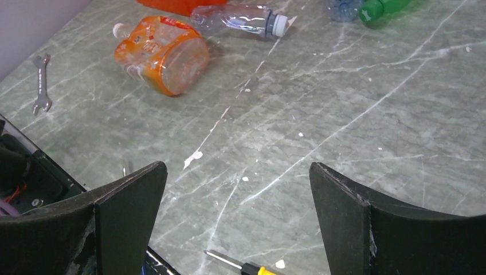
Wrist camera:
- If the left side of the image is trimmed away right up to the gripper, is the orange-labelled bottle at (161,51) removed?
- yes
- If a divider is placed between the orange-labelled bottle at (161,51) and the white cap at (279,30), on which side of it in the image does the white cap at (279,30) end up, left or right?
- right
